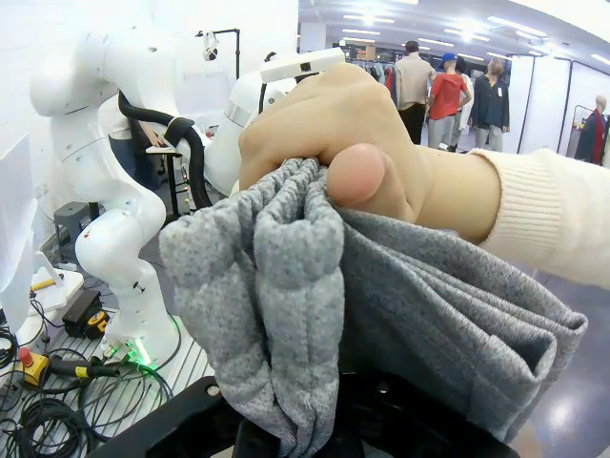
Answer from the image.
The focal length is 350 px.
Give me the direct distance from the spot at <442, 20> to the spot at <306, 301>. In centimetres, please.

656.0 cm

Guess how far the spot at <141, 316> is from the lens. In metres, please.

0.709 m

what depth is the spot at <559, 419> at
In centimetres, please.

125.0 cm

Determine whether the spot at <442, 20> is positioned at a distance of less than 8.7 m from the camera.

yes

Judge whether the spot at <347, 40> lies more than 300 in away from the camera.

no

